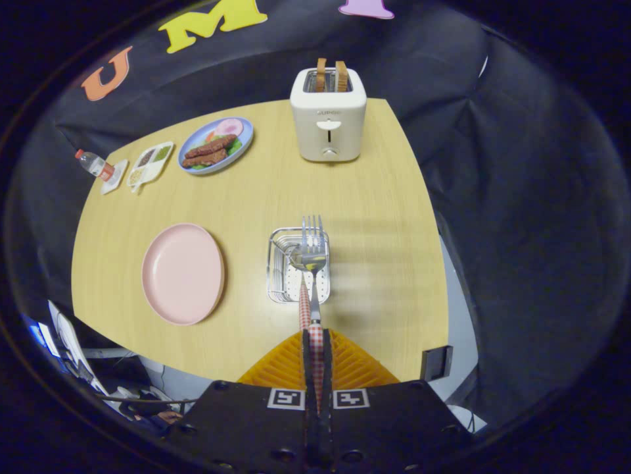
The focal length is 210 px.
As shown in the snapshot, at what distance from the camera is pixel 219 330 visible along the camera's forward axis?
12.33 inches

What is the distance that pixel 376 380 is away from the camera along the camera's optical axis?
0.243 feet

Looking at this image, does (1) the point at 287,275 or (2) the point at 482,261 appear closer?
(1) the point at 287,275

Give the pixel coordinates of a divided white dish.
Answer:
[150,164]

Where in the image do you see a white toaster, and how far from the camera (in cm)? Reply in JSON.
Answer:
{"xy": [328, 122], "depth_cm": 29.2}

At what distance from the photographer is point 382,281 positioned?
0.332 metres

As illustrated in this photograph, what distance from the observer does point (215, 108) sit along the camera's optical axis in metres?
0.577

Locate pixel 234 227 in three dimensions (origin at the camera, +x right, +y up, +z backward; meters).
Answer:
(-0.153, 0.021, -0.383)

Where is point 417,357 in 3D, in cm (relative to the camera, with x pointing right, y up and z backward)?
(17.4, -23.7, -27.6)

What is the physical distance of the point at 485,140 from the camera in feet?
1.596

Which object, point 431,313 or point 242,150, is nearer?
point 431,313

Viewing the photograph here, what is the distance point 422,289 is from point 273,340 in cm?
27.1

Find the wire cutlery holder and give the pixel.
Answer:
(279, 266)

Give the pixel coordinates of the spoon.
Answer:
(303, 258)

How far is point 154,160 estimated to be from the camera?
1.464 feet

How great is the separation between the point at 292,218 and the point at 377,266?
0.584 feet

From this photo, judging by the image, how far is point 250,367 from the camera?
287mm

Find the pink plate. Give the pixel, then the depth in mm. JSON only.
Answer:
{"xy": [183, 273], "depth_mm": 347}

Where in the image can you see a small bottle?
[93,163]

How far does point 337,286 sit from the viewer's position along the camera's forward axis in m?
0.334

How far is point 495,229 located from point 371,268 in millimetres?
686

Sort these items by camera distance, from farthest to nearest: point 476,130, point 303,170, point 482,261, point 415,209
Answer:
1. point 482,261
2. point 476,130
3. point 303,170
4. point 415,209

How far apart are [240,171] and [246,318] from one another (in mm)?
346
